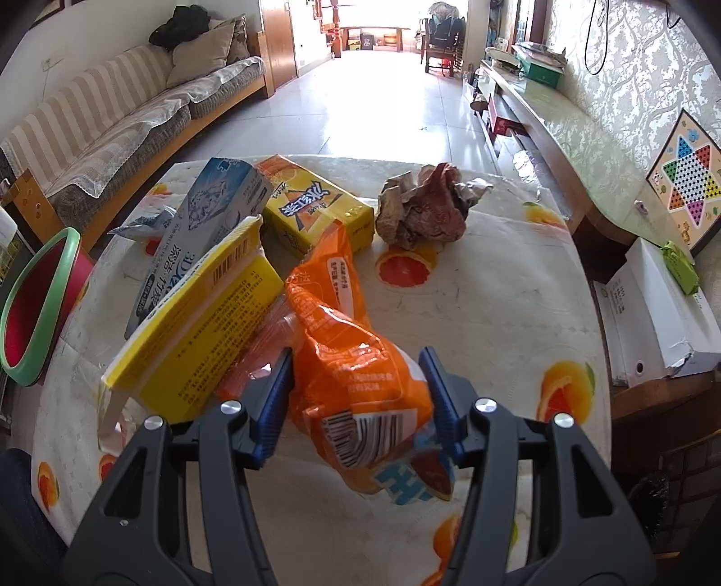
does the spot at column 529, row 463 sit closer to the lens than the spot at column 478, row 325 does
Yes

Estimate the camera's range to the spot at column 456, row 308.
184 millimeters

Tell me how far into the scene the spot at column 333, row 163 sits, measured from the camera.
291 millimeters

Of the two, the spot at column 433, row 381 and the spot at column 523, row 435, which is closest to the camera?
The spot at column 523, row 435

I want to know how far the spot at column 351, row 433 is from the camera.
76 millimeters

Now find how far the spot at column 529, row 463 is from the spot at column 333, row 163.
327 millimeters

